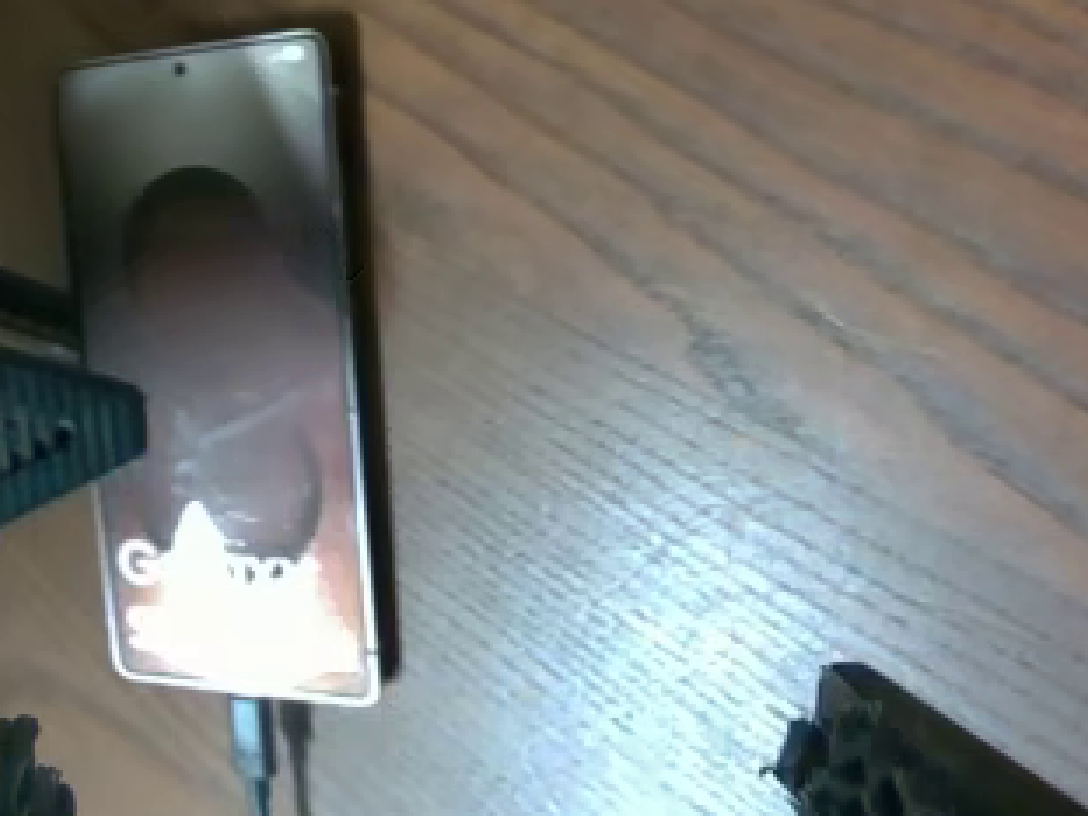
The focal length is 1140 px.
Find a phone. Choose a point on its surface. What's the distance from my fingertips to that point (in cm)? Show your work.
Where the fingertips would meet: pixel (382, 790), depth ~ 9.5 cm
Phone: pixel (204, 183), depth ~ 27.3 cm
Forward = object depth - fingertip depth = 27.3 - 9.5 = 17.8 cm
Right of the fingertips ~ -4.3 cm
Down from the fingertips ~ -8.0 cm
Distance = sqrt(forward**2 + right**2 + down**2) = sqrt(17.8**2 + (-4.3)**2 + (-8.0)**2) = 20.0 cm
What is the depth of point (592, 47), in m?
0.23
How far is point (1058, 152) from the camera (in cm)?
18.3
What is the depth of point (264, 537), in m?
0.28
